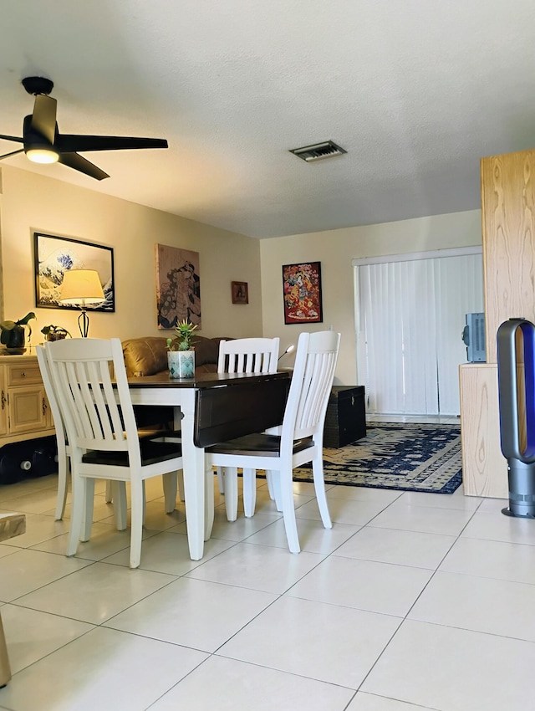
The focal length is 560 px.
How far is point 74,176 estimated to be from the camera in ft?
15.2

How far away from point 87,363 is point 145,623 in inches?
41.0

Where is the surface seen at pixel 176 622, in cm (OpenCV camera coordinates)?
(-29, 85, 177)

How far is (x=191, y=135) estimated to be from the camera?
12.8 ft

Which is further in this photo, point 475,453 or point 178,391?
point 475,453

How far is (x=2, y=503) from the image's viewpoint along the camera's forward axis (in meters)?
3.44

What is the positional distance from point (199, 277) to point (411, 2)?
4307mm

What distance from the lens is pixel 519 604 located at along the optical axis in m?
1.81

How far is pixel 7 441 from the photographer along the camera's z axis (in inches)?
146

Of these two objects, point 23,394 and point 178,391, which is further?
point 23,394

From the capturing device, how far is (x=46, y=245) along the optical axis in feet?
14.9

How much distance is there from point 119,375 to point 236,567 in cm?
90

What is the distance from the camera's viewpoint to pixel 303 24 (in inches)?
102

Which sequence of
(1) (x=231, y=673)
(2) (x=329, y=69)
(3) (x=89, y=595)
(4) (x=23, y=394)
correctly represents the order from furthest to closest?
(4) (x=23, y=394) > (2) (x=329, y=69) > (3) (x=89, y=595) > (1) (x=231, y=673)

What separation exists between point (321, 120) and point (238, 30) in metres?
1.20

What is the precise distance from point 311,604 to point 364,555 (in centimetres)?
50

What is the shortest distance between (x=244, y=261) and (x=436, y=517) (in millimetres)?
5215

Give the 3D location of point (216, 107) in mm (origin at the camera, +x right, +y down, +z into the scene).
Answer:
(-312, -1530, 3436)

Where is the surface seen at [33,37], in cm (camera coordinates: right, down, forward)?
(-110, -149, 261)

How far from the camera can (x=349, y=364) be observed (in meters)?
7.34

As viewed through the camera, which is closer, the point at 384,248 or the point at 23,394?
the point at 23,394

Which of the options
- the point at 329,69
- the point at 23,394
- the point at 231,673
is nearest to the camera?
the point at 231,673

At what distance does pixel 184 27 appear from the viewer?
257cm
